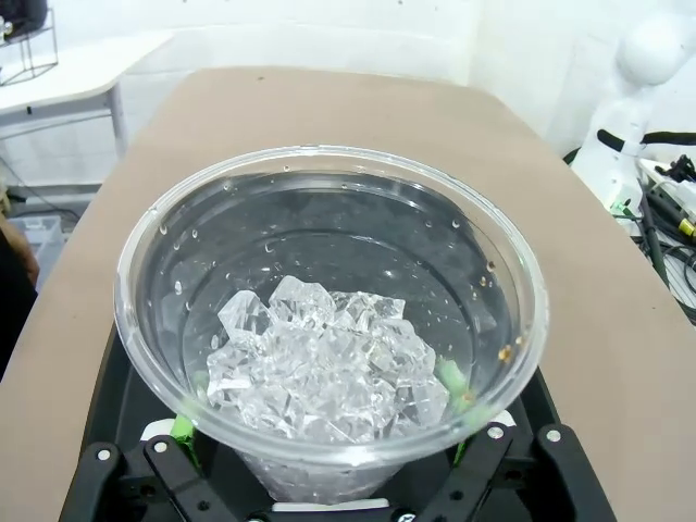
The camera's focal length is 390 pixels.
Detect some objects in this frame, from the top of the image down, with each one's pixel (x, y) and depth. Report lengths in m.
1. white side table: [85, 78]; 0.608 m
2. clear plastic bin: [45, 236]; 1.308 m

